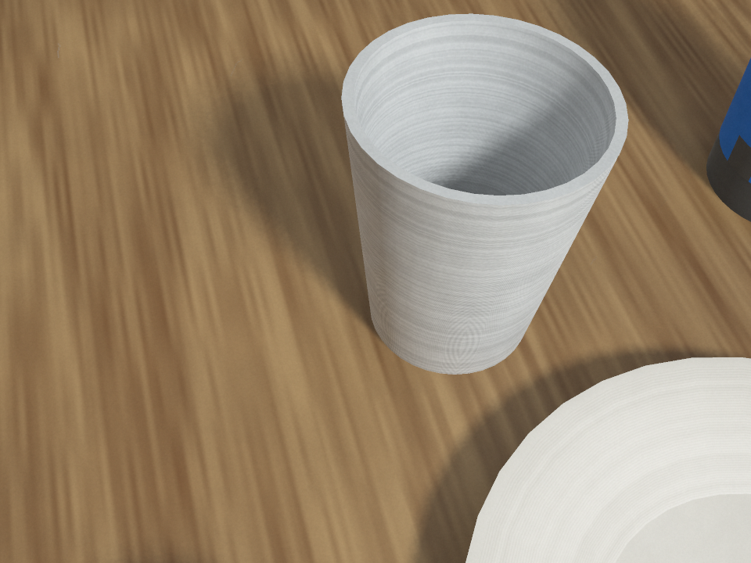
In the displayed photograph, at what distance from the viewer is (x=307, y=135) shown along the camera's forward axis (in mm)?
356

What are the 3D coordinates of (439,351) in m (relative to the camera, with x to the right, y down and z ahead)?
(0.019, 0.020, 0.282)

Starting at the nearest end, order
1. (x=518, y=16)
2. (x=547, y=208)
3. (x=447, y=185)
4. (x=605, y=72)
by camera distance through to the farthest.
(x=547, y=208) < (x=605, y=72) < (x=447, y=185) < (x=518, y=16)

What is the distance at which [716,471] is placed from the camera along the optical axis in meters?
0.269

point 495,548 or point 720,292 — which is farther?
point 720,292

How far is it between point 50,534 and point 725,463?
0.604 feet

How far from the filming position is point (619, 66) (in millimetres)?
390

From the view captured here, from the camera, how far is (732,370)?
10.90 inches

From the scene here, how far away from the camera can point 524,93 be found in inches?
10.76

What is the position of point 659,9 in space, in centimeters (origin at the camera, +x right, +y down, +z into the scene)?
(12.2, -11.7, 41.5)

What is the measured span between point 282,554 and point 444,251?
91 mm

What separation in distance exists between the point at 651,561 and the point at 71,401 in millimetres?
167

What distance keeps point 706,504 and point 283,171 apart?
0.581ft

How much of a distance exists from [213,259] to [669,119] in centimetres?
18.2

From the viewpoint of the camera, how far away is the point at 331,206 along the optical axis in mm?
334

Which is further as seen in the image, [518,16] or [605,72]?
[518,16]

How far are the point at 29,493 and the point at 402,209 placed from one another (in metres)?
0.129

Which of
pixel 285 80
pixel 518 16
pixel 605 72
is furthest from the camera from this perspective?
pixel 518 16

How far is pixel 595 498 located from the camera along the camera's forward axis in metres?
0.258

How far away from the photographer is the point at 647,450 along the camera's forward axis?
26.7 cm

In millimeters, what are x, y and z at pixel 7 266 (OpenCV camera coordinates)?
(-118, -5, 311)

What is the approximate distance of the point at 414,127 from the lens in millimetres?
282
